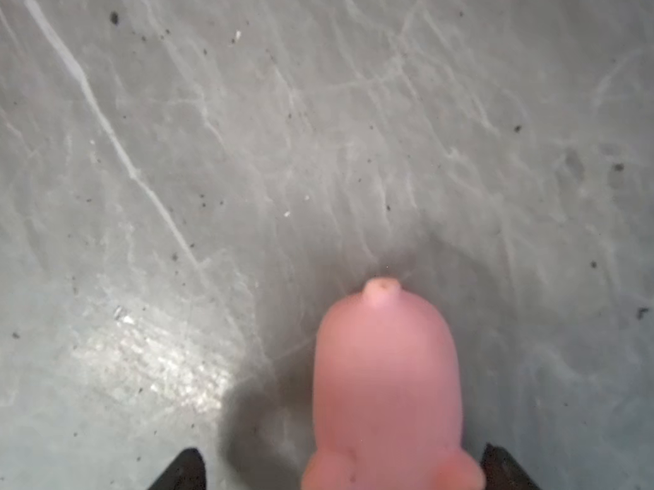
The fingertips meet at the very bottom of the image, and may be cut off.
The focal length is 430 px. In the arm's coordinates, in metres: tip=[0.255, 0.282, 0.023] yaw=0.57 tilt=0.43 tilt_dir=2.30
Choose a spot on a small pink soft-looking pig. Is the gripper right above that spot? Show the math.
Small pink soft-looking pig: pixel (391, 464)
Where the gripper would land: (336, 470)
Offset right in the image ≈ 0.012 m
Offset up in the image ≈ 0.007 m
Image right, in the arm's axes = (cos(yaw), sin(yaw)) = (cos(0.57), sin(0.57)) = (0.842, 0.540)
Image up, in the arm's axes = (-sin(yaw), cos(yaw)) = (-0.540, 0.842)
Move = offset right × image right + offset up × image up = 0.012 × (0.842, 0.540) + 0.007 × (-0.540, 0.842) = (0.006, 0.012) m
Target = tip + move = (0.255, 0.282) + (0.006, 0.012) = (0.261, 0.294) m
Distance to move = √(0.006² + 0.012²) = 0.013 m
Lined up (within 0.02 m)? 0.013 < 0.02, so yes
